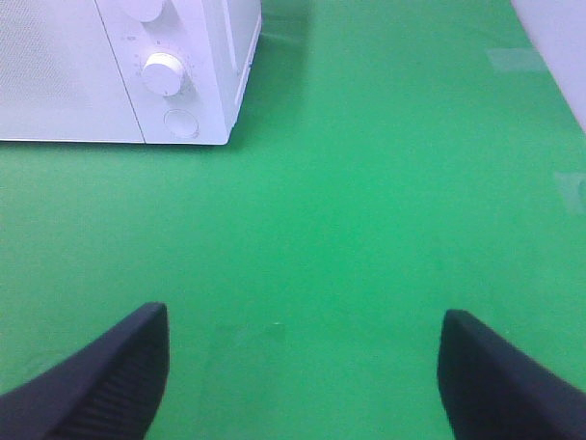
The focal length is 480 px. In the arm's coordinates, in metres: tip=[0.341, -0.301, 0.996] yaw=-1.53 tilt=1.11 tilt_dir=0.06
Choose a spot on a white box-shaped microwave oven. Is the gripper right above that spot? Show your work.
White box-shaped microwave oven: at (133, 71)
Where the gripper would land: below the image
Error right in the image ≈ -0.164 m
Error up in the image ≈ 0.350 m
Image right, in the arm's axes = (cos(yaw), sin(yaw)) = (cos(-1.53), sin(-1.53)) = (0.041, -0.999)
Image up, in the arm's axes = (-sin(yaw), cos(yaw)) = (0.999, 0.041)
Move = error right × image right + error up × image up = -0.164 × (0.041, -0.999) + 0.350 × (0.999, 0.041) = (0.343, 0.178) m
Target = tip + move = (0.341, -0.301) + (0.343, 0.178) = (0.684, -0.123) m
Length of the move = √(0.343² + 0.178²) = 0.386 m
Lined up (within 0.02 m)? 0.386 ≥ 0.02, so no
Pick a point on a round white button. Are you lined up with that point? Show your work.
Round white button: at (164, 71)
Where the gripper would land: below the image
Error right in the image ≈ -0.130 m
Error up in the image ≈ 0.335 m
Image right, in the arm's axes = (cos(yaw), sin(yaw)) = (cos(-1.53), sin(-1.53)) = (0.041, -0.999)
Image up, in the arm's axes = (-sin(yaw), cos(yaw)) = (0.999, 0.041)
Move = error right × image right + error up × image up = -0.130 × (0.041, -0.999) + 0.335 × (0.999, 0.041) = (0.329, 0.144) m
Target = tip + move = (0.341, -0.301) + (0.329, 0.144) = (0.670, -0.157) m
Length of the move = √(0.329² + 0.144²) = 0.359 m
Lined up (within 0.02 m)? 0.359 ≥ 0.02, so no
